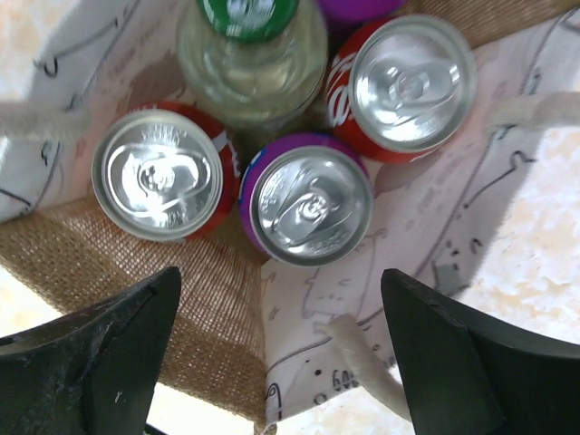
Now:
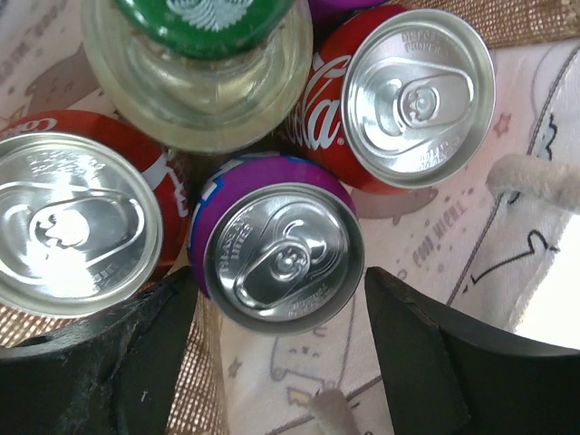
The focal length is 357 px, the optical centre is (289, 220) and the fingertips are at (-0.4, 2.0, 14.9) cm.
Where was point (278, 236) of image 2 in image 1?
[304, 189]
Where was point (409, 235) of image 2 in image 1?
[416, 192]
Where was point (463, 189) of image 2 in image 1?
[464, 145]
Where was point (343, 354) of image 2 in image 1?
[362, 295]
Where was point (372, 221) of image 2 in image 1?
[390, 192]
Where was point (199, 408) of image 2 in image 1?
[238, 331]
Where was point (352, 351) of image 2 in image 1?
[369, 292]
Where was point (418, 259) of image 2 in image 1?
[422, 208]
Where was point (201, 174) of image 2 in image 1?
[251, 152]
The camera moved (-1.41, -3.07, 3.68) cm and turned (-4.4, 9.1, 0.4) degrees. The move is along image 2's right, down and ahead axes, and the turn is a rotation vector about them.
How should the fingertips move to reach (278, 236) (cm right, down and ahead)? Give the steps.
Same point in image 1: (304, 189)
Lens distortion: small
Without the rotation = (304, 189) rotated by (4.4, -9.1, -0.4) degrees = (247, 161)
Disparity in y = 161 − 236 = -75 px
Pixels from centre = 161 − 220 = -59 px
Depth = (focal length × move down − pixels from centre × move ahead) / disparity = (357 × (-3.07) − (-59) × 3.68) / (-75) = (-1095.99 − (-217.12)) / (-75) = -878.87 / (-75) = 11.7 cm
Right of the camera = (x − centre x) × depth / focal length = (278 − 289) × 11.7 / 357 = -0.4 cm
Down from the camera = (y − centre y) × depth / focal length = (236 − 220) × 11.7 / 357 = 0.5 cm
From the fingertips = (right, down, depth) − fingertips = (-0.4, 0.5, 11.7) − (-0.4, 2.0, 14.9) = (0.0, -1.5, -3.2) cm
Would closing now pinch that exact spot? no
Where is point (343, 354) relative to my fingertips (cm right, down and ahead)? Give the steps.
Same point in image 1: (362, 295)
Lens distortion: small
Without the rotation = (362, 295) rotated by (4.4, -9.1, -0.4) degrees = (304, 265)
Disparity in y = 265 − 354 = -89 px
Pixels from centre = 265 − 220 = 45 px
Depth = (focal length × move down − pixels from centre × move ahead) / disparity = (357 × (-3.07) − 45 × 3.68) / (-89) = (-1095.99 − 165.6) / (-89) = -1261.59 / (-89) = 14.2 cm
Right of the camera = (x − centre x) × depth / focal length = (343 − 289) × 14.2 / 357 = 2.1 cm
Down from the camera = (y − centre y) × depth / focal length = (354 − 220) × 14.2 / 357 = 5.3 cm
From the fingertips = (right, down, depth) − fingertips = (2.1, 5.3, 14.2) − (-0.4, 2.0, 14.9) = (2.5, 3.3, -0.7) cm
Would closing now pinch that exact spot? maybe
